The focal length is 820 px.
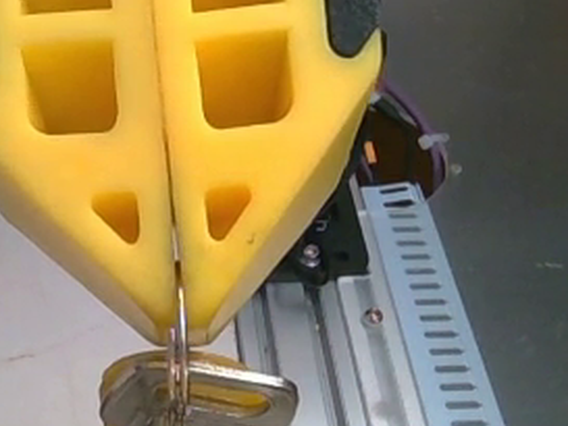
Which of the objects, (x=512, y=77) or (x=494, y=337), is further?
(x=512, y=77)

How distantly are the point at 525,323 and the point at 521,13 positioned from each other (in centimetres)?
30.8

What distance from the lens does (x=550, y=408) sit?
0.447 meters

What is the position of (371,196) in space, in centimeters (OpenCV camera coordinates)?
(5.4, -1.0, 53.5)

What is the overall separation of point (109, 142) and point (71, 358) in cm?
36.2

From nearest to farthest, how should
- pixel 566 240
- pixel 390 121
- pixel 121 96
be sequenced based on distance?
pixel 121 96 → pixel 566 240 → pixel 390 121

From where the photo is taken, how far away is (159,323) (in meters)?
0.090

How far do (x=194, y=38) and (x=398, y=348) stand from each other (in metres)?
0.388

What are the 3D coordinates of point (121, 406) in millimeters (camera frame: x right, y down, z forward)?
(-20, 24, 100)

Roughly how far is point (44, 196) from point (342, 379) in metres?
0.370

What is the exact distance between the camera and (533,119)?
603mm

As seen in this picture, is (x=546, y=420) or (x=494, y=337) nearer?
(x=546, y=420)

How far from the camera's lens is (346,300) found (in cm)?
47.6

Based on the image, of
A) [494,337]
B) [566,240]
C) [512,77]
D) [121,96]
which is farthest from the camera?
[512,77]

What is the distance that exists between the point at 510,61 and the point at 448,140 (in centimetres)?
10.9

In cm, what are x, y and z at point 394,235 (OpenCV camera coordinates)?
(6.5, 1.4, 51.4)

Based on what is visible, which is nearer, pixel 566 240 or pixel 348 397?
pixel 348 397

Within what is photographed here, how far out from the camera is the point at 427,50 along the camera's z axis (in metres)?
0.645

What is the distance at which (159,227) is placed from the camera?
0.089 metres

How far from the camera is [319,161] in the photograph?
9.2 cm

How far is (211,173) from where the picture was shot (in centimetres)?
8.9

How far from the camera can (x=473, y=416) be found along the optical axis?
436 millimetres

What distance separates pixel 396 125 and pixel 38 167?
498 mm
